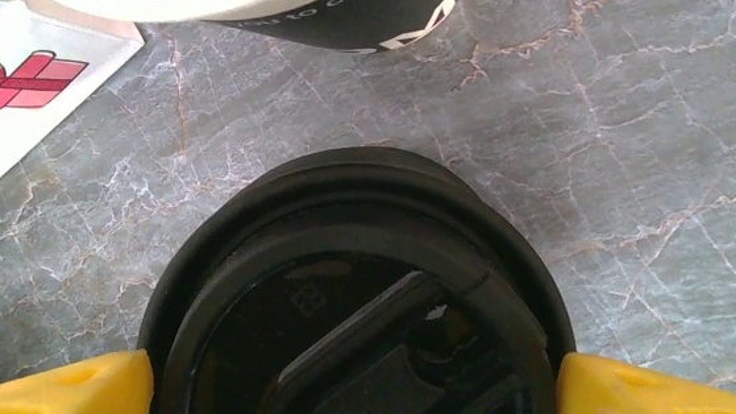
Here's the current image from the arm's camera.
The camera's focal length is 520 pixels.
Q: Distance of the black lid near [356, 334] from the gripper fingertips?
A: I'd put it at 1.3 centimetres.
